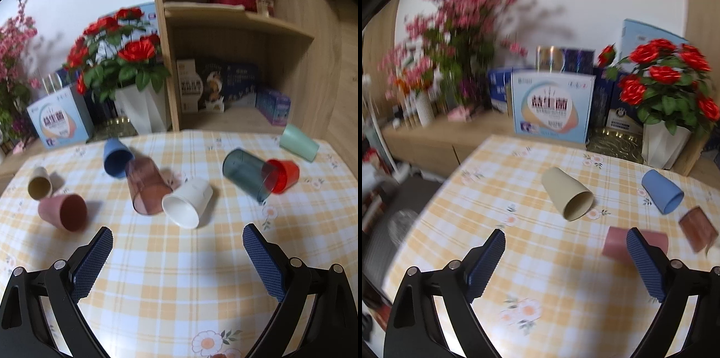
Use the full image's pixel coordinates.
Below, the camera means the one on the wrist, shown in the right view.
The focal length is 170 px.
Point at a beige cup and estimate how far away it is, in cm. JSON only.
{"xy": [569, 197], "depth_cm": 29.4}
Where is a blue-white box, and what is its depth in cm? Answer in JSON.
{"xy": [552, 105], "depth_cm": 51.8}
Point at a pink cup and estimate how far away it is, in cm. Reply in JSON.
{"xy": [618, 245], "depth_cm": 24.8}
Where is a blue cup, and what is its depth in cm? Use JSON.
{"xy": [662, 191], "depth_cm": 34.0}
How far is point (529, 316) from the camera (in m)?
0.198
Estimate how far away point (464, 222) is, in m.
0.305
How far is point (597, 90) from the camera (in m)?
0.575
